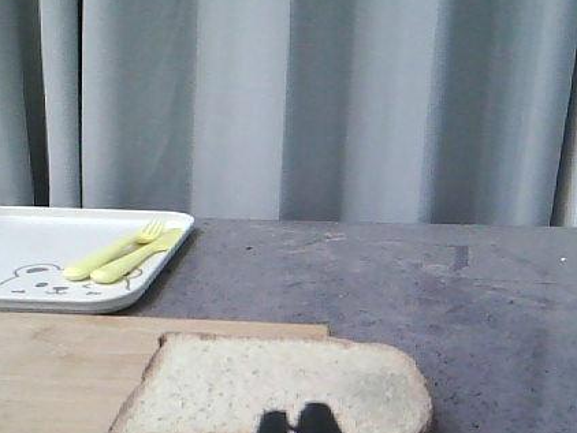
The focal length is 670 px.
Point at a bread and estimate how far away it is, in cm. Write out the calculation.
Pixel: (189, 420)
Opposite edges: (120, 407), (431, 406)
Apparent span = √((431 - 120)² + (407 - 406)²) = 311 px
Real span ≈ 13.8 cm
Distance = focal length × real span / apparent span = 670 × 13.8 / 311 = 29.7 cm
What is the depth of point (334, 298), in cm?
52.3
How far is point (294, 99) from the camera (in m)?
0.729
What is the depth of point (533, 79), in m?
0.705
